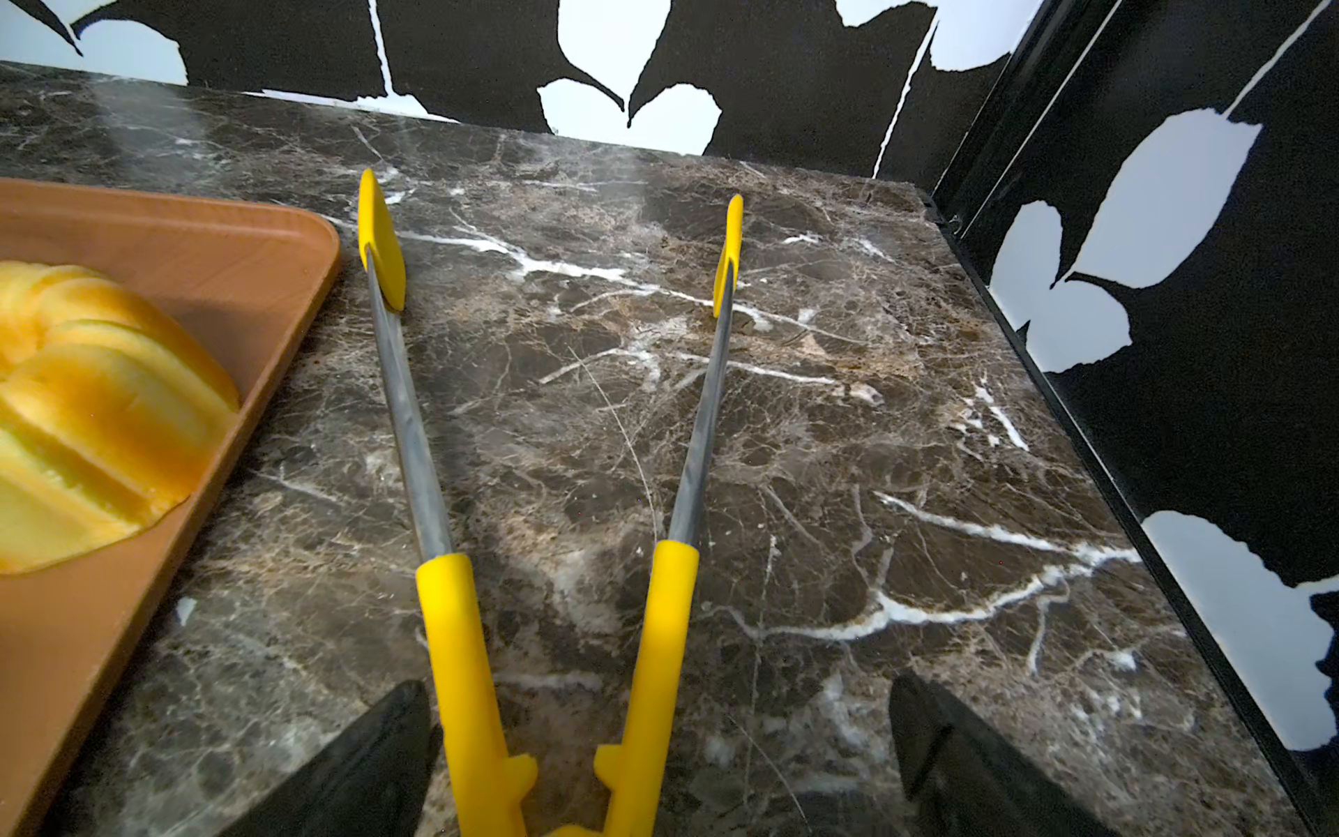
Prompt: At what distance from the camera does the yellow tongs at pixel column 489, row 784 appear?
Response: Around 11 cm.

